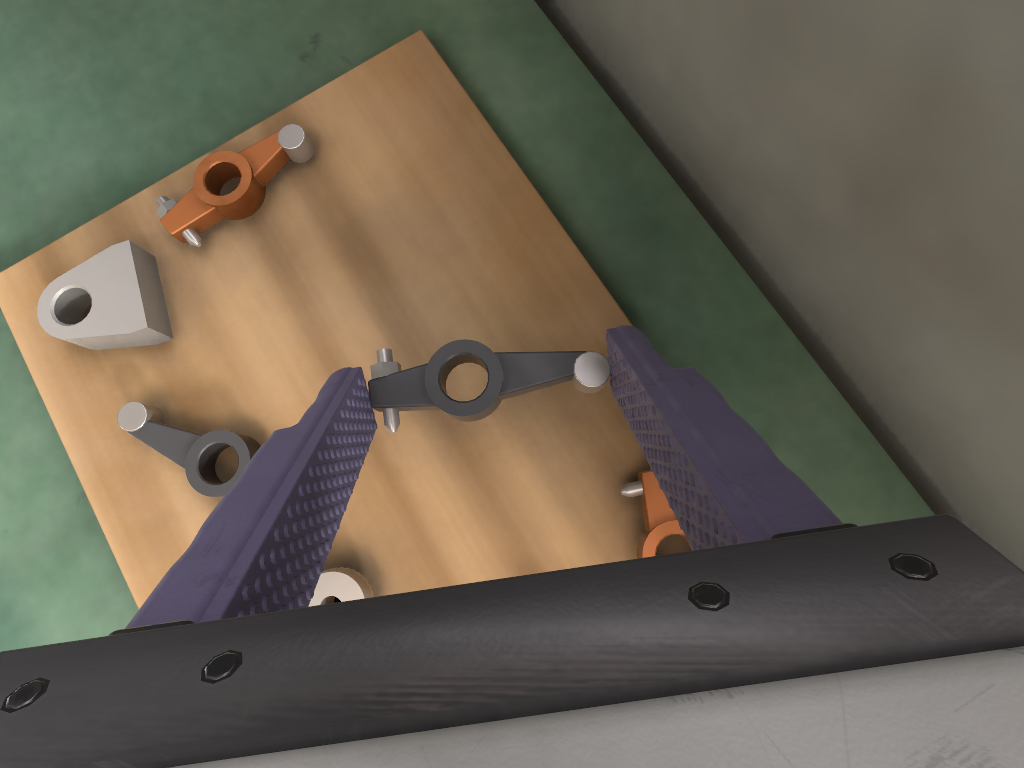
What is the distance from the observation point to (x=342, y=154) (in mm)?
282

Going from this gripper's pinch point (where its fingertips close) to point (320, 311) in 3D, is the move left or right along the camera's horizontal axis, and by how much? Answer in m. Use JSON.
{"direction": "left", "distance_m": 0.078}

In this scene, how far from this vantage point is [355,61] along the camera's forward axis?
11.89 inches

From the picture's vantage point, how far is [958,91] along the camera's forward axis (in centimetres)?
14.8

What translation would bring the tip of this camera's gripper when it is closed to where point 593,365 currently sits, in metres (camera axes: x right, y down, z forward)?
(0.036, -0.005, -0.005)

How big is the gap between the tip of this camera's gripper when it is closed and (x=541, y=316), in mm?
63

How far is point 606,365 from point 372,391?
8.2cm

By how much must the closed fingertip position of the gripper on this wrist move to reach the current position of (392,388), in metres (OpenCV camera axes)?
(-0.034, 0.003, -0.002)

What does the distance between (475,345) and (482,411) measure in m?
0.023

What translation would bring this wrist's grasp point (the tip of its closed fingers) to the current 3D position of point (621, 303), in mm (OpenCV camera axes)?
(58, -35, 61)

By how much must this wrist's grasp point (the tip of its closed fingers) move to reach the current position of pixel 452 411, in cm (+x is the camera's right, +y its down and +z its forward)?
(-1.2, 1.1, -0.7)

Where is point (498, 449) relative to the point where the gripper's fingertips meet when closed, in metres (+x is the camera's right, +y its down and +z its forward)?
(0.002, 0.029, 0.042)

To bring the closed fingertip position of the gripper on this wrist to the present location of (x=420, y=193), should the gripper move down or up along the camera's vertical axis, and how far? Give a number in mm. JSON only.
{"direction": "up", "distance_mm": 87}

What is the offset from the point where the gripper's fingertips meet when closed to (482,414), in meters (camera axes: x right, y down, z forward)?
(-0.002, 0.012, -0.001)

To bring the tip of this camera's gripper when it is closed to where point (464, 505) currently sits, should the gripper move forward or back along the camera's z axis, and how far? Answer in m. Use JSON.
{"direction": "forward", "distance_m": 0.038}

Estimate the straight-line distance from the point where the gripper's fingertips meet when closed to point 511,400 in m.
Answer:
0.047

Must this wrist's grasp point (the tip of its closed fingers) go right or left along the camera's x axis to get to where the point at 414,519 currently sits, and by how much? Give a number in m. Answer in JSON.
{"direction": "left", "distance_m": 0.032}

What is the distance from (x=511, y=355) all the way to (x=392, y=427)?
0.159ft

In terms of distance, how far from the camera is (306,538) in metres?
0.134

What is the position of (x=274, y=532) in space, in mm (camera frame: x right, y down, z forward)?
(-48, 30, 119)
